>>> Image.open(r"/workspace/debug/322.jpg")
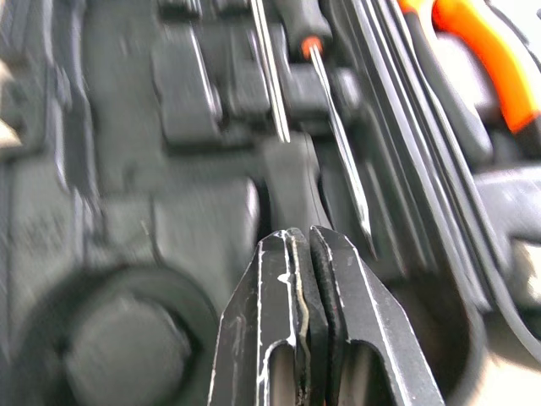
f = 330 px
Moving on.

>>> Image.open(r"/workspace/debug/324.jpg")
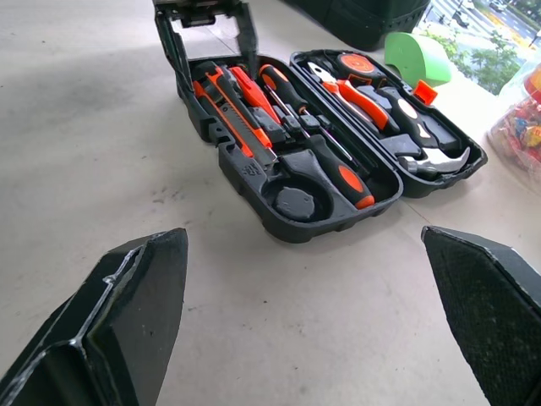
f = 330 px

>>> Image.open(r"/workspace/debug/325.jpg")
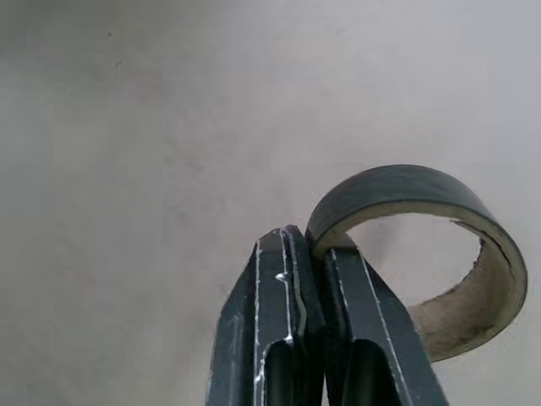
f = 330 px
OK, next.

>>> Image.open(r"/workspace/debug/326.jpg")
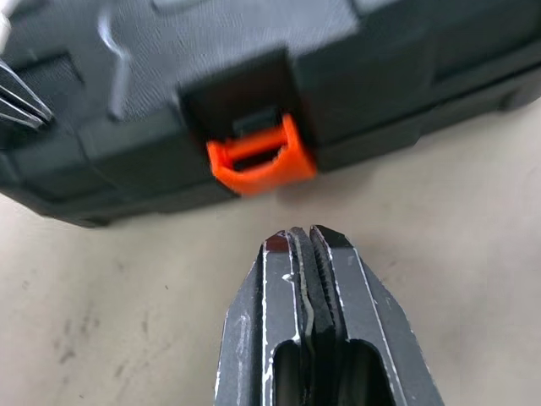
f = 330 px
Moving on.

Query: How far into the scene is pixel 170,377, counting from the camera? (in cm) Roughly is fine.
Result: 13 cm
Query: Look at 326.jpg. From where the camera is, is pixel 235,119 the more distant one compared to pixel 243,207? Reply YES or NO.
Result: NO
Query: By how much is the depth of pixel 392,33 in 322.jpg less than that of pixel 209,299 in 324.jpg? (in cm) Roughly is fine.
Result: 8 cm
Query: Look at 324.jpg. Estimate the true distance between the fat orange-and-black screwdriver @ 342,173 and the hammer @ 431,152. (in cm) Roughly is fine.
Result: 12 cm
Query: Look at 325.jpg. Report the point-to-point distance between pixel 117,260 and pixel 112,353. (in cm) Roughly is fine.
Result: 3 cm
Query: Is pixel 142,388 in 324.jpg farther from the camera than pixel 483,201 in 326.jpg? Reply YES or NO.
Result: NO
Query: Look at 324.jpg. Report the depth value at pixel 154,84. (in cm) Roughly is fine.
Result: 35 cm
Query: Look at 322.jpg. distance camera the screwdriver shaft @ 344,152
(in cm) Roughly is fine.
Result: 12 cm
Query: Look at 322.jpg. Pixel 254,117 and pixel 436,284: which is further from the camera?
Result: Pixel 254,117
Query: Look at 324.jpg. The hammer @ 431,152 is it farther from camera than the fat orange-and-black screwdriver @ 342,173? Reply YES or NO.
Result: YES
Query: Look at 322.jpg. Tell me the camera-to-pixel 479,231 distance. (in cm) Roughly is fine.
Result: 11 cm
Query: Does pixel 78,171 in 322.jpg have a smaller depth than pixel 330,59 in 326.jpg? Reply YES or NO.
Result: NO
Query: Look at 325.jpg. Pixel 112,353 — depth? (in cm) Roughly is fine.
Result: 11 cm
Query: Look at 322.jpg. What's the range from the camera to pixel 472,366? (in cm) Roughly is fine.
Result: 9 cm
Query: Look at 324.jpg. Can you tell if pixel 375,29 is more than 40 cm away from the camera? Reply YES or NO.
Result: YES
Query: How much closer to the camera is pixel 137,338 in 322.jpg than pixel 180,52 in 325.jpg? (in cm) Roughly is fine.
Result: 4 cm
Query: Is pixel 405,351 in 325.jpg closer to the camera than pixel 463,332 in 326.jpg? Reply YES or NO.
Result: YES
